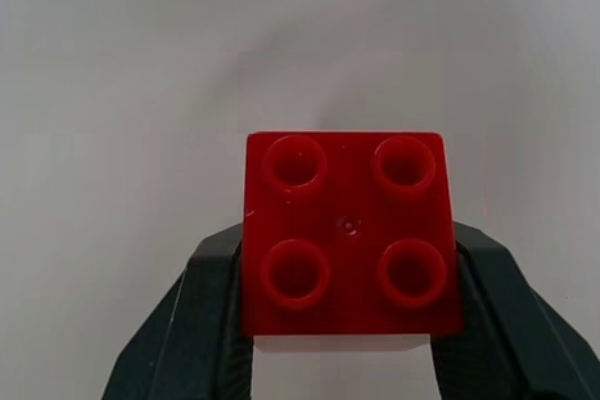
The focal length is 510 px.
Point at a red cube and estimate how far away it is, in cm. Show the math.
Location: (350, 254)
Endpoints: (243, 234), (452, 232)
Size in the image = √((452 - 243)² + (234 - 232)²) = 209 px
Actual size ≈ 3.2 cm
Distance = focal length · actual size / size in the image = 510 · 3.2 / 209 = 7.8 cm
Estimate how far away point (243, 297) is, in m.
0.07
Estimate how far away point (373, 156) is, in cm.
7.9
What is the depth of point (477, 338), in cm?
6.7
